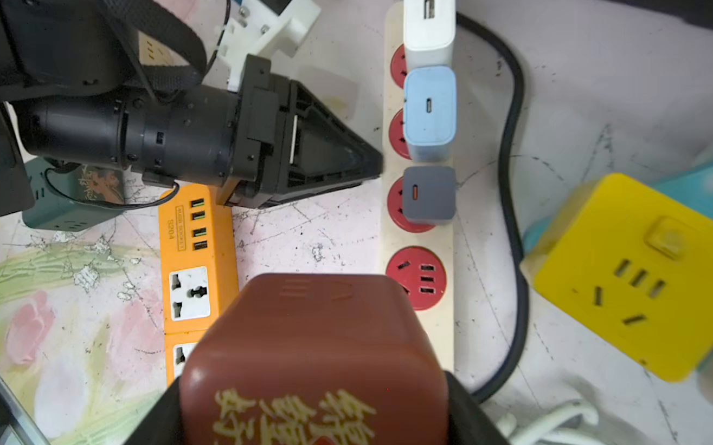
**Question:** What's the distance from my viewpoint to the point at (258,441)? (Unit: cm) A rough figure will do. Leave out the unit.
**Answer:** 8

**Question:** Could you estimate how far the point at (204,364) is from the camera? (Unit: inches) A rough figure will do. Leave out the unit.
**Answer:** 3

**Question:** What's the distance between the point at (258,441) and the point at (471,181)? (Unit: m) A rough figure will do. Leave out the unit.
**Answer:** 0.23

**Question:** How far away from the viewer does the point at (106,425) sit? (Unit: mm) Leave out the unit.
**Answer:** 302

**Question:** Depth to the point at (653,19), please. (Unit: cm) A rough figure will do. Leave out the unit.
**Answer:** 26

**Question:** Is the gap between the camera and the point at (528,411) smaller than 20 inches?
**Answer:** Yep.

